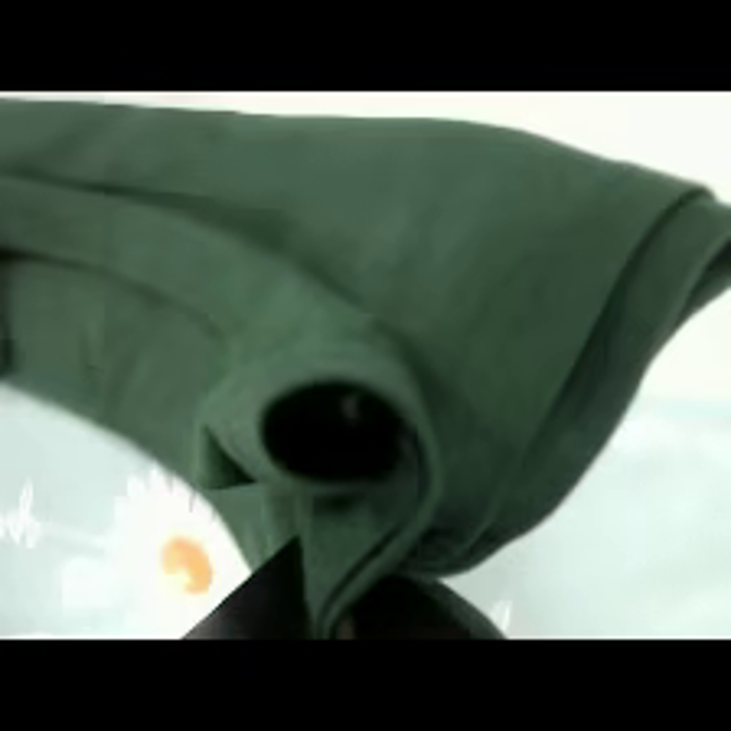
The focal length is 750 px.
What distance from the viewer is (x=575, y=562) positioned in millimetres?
325

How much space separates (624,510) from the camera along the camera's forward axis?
0.31 metres

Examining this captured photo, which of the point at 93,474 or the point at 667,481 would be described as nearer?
the point at 667,481

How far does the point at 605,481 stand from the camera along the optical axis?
30.9 cm

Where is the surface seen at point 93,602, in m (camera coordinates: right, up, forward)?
(-0.148, -0.129, 0.492)

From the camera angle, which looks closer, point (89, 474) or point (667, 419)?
point (667, 419)

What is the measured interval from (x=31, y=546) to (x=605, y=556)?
368 millimetres

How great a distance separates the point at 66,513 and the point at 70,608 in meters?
0.07

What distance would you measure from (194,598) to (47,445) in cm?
13.4

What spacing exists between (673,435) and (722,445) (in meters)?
0.02

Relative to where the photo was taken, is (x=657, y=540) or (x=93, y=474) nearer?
(x=657, y=540)

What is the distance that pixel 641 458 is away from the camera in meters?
0.30

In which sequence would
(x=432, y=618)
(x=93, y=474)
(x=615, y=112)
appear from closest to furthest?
1. (x=432, y=618)
2. (x=615, y=112)
3. (x=93, y=474)

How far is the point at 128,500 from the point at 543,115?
12.36 inches

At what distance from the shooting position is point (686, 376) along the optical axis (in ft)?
0.93

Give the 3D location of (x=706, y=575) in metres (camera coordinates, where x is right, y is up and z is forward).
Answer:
(0.155, -0.068, 0.299)

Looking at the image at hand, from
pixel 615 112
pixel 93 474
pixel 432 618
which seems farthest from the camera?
pixel 93 474

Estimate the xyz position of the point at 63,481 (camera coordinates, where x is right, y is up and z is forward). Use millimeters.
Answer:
(-162, -48, 476)

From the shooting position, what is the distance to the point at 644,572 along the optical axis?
311mm

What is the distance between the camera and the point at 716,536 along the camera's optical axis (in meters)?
0.29

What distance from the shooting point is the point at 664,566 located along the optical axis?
30.7 cm

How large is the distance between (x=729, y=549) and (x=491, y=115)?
0.19 metres

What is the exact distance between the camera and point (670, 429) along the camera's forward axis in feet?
0.95
